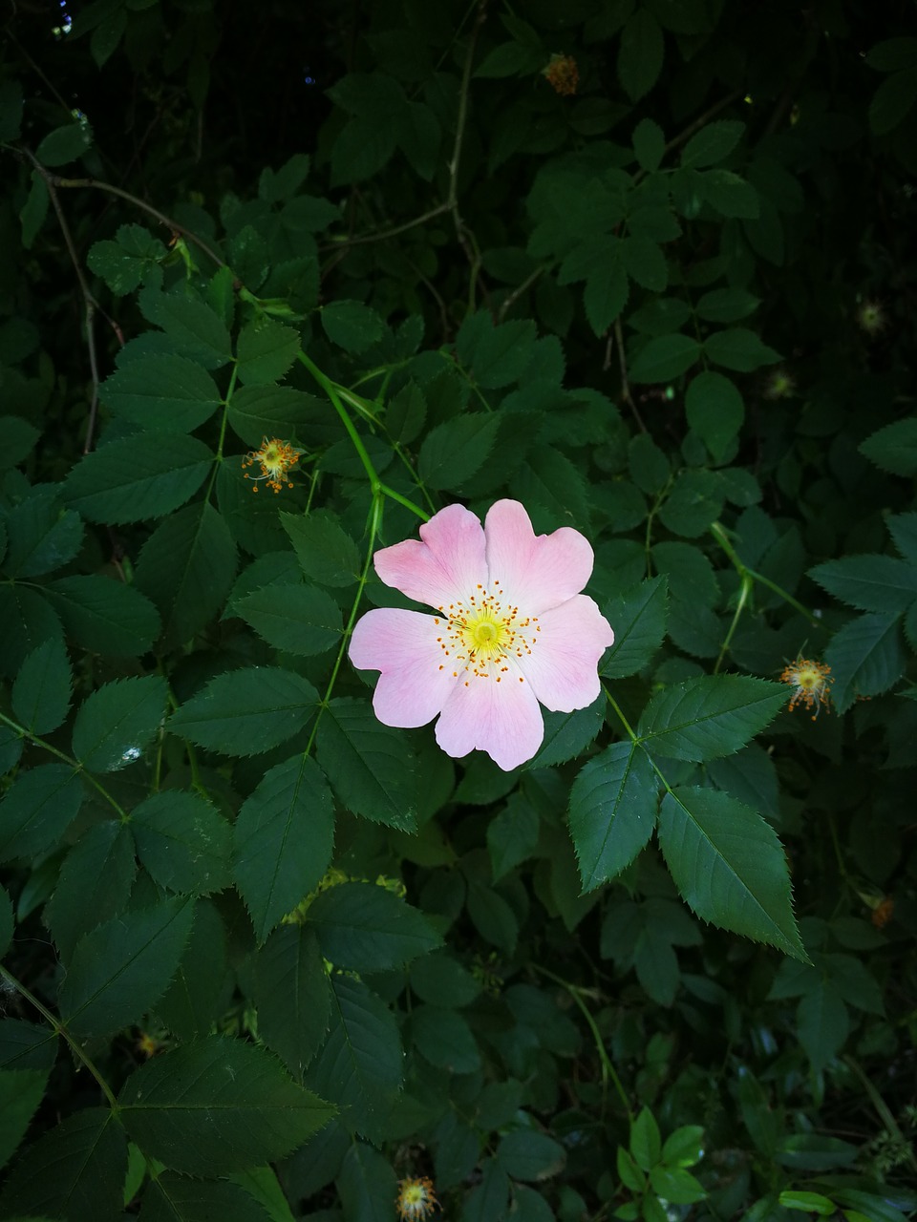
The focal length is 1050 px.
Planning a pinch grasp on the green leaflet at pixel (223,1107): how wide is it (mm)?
22 millimetres
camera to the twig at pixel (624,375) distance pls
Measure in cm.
30.9 centimetres
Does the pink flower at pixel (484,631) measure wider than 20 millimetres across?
yes
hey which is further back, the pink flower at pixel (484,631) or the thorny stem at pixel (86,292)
the thorny stem
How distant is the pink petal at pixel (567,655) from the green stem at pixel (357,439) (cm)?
5.8 centimetres
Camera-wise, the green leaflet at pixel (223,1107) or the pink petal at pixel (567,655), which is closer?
the green leaflet
